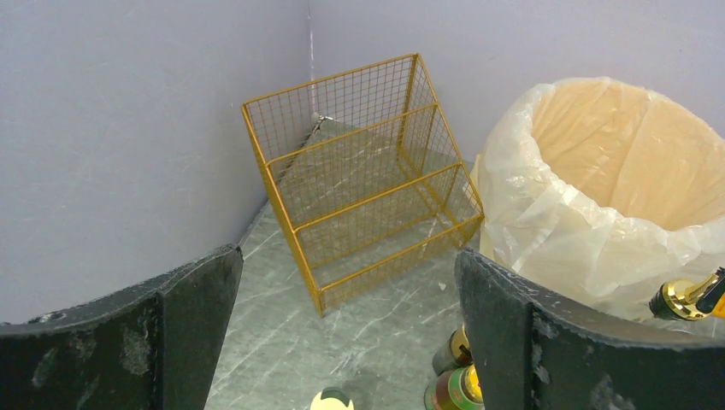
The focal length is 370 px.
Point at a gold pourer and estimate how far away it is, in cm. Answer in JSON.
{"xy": [686, 299], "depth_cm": 30.2}
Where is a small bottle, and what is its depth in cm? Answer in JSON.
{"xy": [454, 393], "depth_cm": 37.3}
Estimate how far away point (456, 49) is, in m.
0.58
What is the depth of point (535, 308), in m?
0.08
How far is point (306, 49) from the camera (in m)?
0.66
